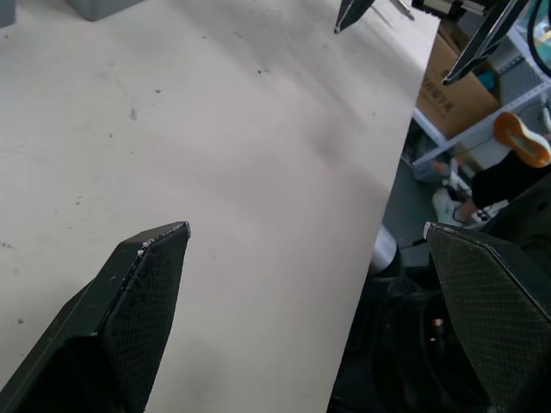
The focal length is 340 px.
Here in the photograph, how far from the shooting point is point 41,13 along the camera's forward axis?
0.15m

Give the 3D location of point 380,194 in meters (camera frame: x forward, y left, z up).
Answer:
(0.242, -0.074, 0.007)

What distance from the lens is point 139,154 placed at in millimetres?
146

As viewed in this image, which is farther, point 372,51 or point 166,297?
point 372,51

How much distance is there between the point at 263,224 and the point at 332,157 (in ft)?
0.27

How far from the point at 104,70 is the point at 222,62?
7.1 cm

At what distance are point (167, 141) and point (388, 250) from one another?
0.958 ft

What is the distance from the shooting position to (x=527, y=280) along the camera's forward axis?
65mm

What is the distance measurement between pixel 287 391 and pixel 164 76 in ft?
0.52

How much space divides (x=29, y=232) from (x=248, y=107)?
12.7cm

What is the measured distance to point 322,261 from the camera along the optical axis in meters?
0.18

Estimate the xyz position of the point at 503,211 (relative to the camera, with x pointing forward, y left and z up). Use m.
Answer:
(0.256, -0.172, -0.005)

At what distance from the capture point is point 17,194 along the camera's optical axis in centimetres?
11.5

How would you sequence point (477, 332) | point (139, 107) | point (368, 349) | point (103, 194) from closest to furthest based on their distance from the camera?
1. point (477, 332)
2. point (103, 194)
3. point (139, 107)
4. point (368, 349)

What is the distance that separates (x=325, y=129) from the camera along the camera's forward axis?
236 mm

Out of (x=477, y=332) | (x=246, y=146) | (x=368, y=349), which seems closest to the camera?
(x=477, y=332)

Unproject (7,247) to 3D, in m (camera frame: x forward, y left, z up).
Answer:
(0.107, 0.087, -0.014)

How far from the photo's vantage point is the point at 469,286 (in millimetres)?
79

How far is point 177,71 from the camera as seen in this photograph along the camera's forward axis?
178 mm

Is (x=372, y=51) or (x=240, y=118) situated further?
(x=372, y=51)

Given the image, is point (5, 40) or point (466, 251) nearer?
point (466, 251)

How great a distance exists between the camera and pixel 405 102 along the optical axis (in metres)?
0.33

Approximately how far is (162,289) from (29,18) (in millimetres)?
143
